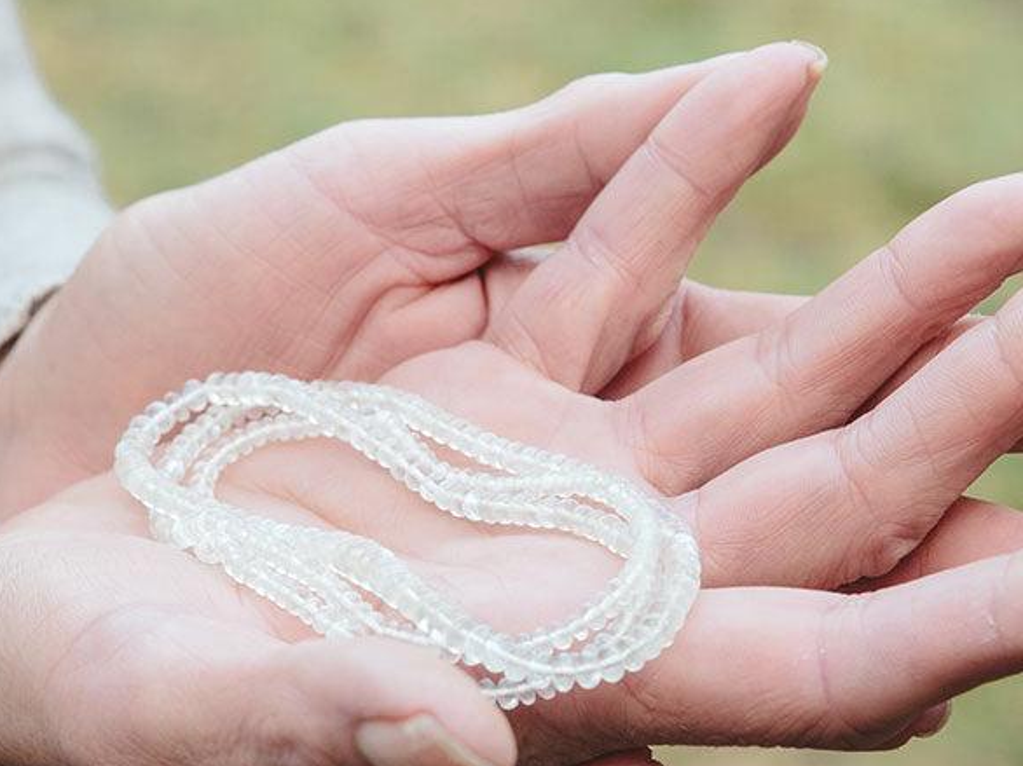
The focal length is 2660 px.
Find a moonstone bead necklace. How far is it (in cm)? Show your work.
Location: (372, 571)
Edge pixels: (121, 440), (686, 613)
Span in pixels = √((686 - 121)² + (613 - 440)²) = 591 px
Physical span ≈ 8.0 cm
Distance = focal length × physical span / span in pixels = 2660 × 8.0 / 591 = 36.0 cm
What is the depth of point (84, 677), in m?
0.310
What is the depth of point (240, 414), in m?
0.398
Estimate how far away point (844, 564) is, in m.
0.352
